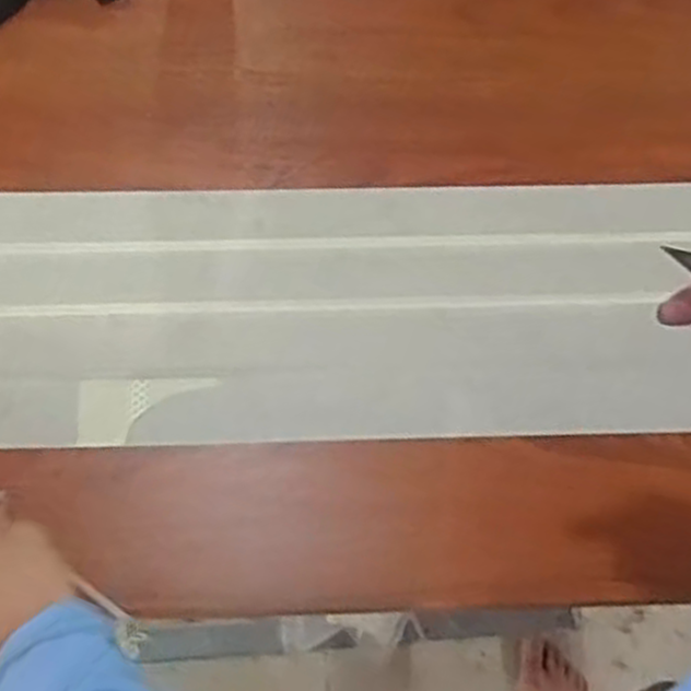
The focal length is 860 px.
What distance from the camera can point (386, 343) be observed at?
61.9 centimetres

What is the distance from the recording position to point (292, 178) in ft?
2.142

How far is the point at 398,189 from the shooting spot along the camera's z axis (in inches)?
26.09

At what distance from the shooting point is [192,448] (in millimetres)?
569

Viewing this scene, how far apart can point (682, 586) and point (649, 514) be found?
0.148ft

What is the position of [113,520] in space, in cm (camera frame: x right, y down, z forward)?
(-14.7, 11.0, 54.4)

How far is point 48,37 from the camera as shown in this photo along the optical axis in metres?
0.667

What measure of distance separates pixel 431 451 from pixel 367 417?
46 millimetres

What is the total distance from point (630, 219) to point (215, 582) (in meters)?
0.407

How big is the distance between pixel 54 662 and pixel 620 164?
53.9 cm

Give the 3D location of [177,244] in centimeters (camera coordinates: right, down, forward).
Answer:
(-12.3, -7.4, 61.3)

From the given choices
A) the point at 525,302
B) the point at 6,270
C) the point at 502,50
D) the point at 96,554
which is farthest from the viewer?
the point at 502,50

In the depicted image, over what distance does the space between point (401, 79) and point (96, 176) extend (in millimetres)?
266

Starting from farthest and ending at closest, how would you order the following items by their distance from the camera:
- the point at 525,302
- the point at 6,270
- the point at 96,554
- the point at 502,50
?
the point at 502,50 > the point at 525,302 > the point at 6,270 > the point at 96,554

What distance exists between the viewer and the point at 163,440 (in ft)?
1.862

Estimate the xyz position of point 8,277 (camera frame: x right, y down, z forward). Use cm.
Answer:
(-24.2, -4.8, 58.7)

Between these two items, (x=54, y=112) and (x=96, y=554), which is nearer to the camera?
(x=96, y=554)

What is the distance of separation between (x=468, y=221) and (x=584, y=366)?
13.2 centimetres

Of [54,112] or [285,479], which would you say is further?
[54,112]

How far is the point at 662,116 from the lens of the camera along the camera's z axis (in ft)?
2.362

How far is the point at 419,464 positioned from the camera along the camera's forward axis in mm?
588

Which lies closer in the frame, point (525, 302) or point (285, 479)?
point (285, 479)

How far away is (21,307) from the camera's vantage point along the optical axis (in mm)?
583
